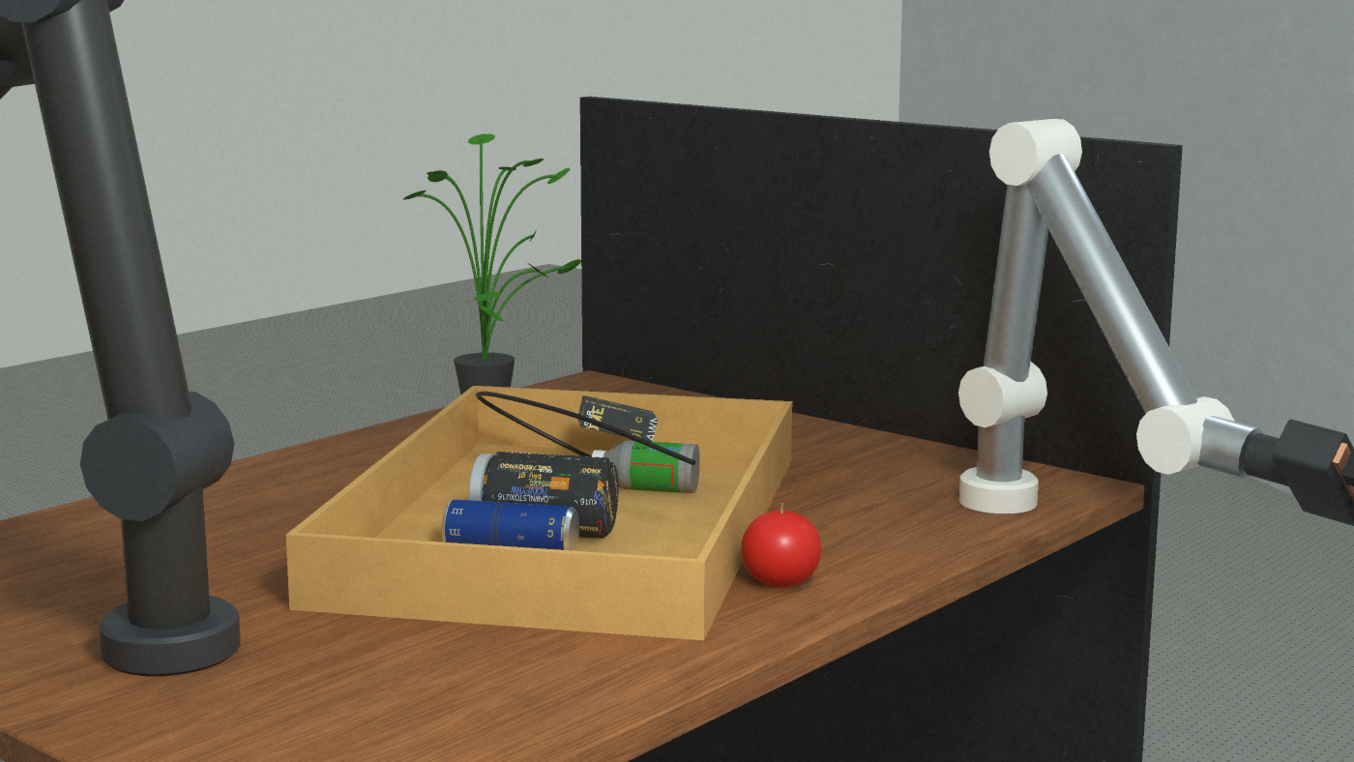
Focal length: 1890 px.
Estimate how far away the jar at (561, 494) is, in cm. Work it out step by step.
Real size ≈ 15.5 cm
Edges: (469, 489), (617, 498)
Size in the image = √((617 − 469)² + (498 − 489)²) = 148 px
Distance from the camera = focal length × real size / size in the image = 1890 × 15.5 / 148 = 197.9 cm
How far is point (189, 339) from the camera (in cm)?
683.3
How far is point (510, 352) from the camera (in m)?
6.648
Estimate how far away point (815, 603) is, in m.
1.818
